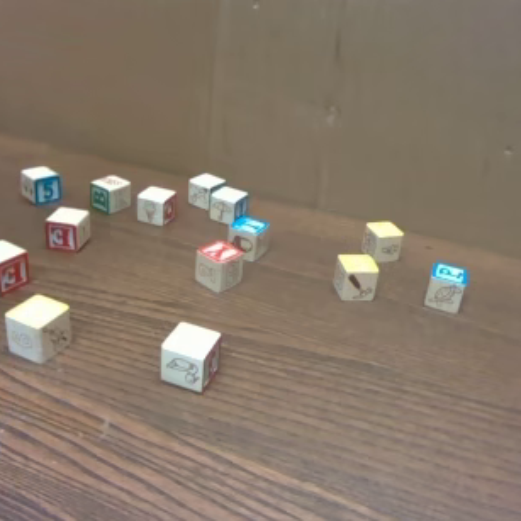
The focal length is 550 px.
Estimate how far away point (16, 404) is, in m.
0.335
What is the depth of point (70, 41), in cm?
71.5
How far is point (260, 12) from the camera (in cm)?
60.1
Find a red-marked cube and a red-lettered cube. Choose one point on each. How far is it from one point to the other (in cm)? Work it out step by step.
Red-marked cube: pixel (221, 257), depth ≈ 46.3 cm
Red-lettered cube: pixel (2, 260), depth ≈ 42.6 cm
Difference in the image plane ≈ 16.6 cm
Depth difference = 46.3 − 42.6 = 3.7 cm
Total distance = √(difference in the image plane² + depth difference²) = √(16.6² + 3.7²) = 17.0 cm
